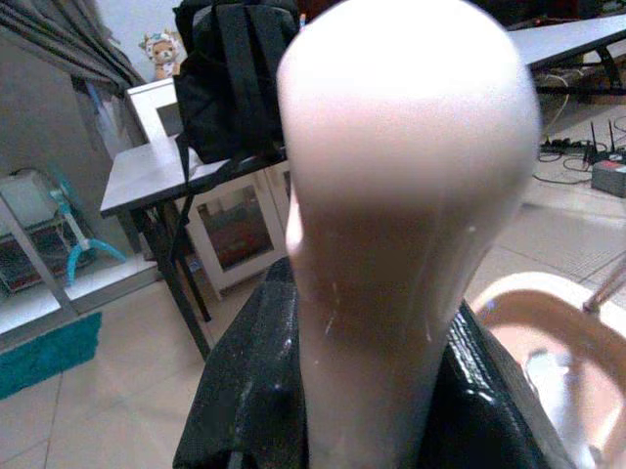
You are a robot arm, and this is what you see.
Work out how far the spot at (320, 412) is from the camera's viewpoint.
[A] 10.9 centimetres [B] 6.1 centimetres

B

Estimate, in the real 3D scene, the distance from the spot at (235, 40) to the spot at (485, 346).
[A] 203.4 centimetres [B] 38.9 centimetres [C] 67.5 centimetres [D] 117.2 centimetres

C

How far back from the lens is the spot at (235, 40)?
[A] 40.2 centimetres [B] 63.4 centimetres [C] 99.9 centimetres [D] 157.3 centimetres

B

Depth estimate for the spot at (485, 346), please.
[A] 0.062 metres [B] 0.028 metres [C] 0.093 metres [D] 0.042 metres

A

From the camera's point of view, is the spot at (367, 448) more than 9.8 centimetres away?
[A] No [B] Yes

A

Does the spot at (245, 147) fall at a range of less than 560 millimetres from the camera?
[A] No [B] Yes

A

